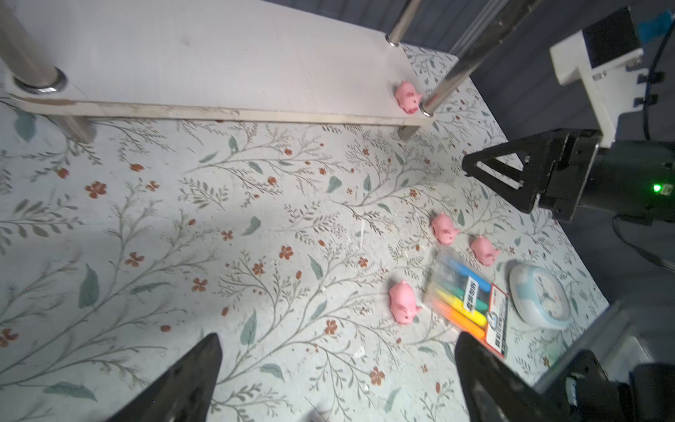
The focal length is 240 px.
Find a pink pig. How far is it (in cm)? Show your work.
Position in the image: (404, 306)
Endpoints: (390, 309), (415, 297)
Apparent span = sqrt((415 - 390)^2 + (309 - 297)^2) = 28 px
Actual span ≈ 3.4 cm
Distance = focal length * actual span / apparent span = 240 * 3.4 / 28 = 29.1 cm
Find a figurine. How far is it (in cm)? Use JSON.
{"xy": [446, 232], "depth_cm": 37.4}
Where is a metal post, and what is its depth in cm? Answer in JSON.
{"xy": [394, 36], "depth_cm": 44.4}
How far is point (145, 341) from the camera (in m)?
0.208
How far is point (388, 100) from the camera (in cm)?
37.8
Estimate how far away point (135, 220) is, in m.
0.239
